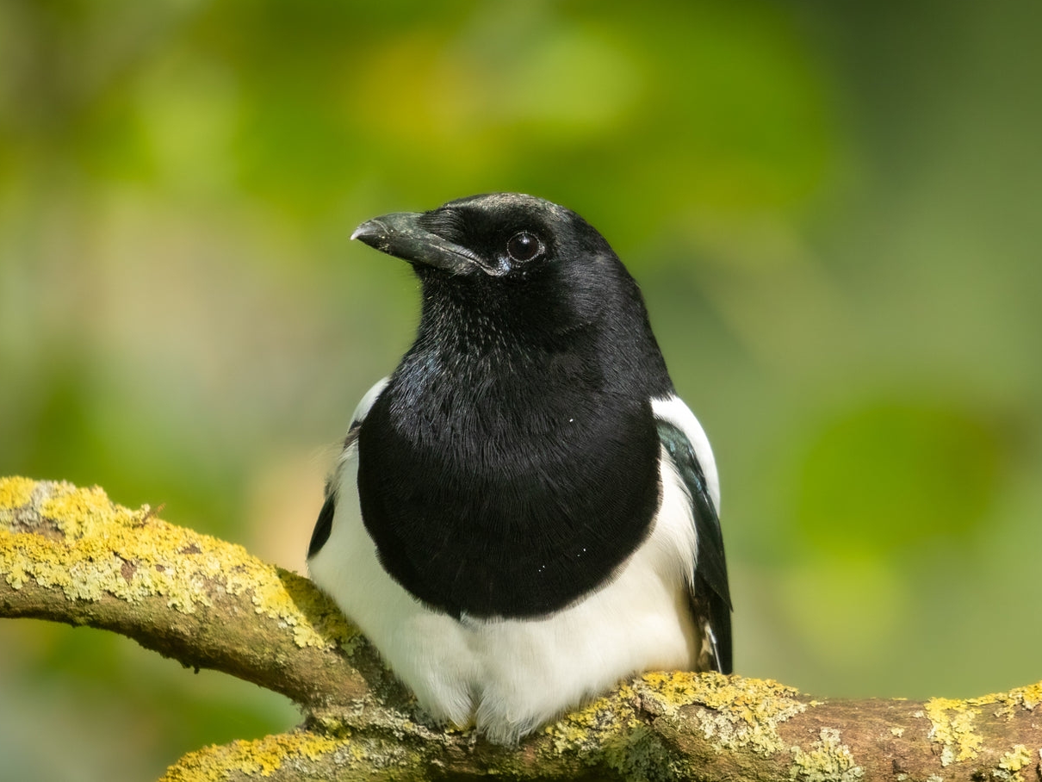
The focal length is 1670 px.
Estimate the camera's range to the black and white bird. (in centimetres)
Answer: 49.4cm
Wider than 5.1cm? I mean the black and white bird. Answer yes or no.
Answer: yes
